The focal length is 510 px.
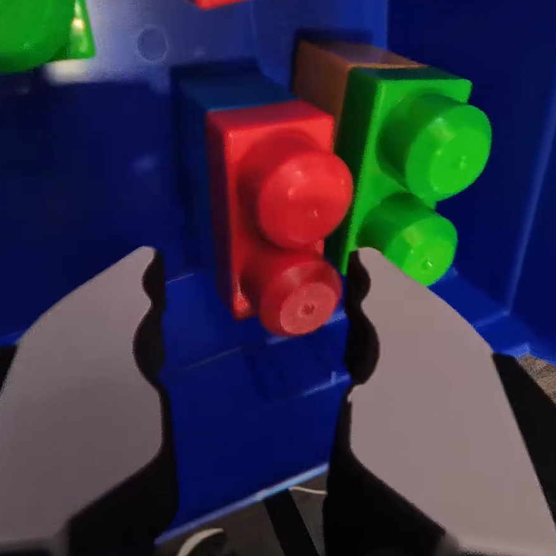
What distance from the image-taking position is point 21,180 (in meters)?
0.17

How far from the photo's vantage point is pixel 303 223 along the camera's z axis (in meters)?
0.13

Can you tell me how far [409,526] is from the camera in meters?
0.07

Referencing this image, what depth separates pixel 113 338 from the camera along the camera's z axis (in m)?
0.09

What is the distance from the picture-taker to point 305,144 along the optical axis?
0.13m

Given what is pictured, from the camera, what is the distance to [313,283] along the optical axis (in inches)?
5.63

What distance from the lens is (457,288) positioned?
202mm

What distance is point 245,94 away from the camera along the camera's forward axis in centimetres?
15.2
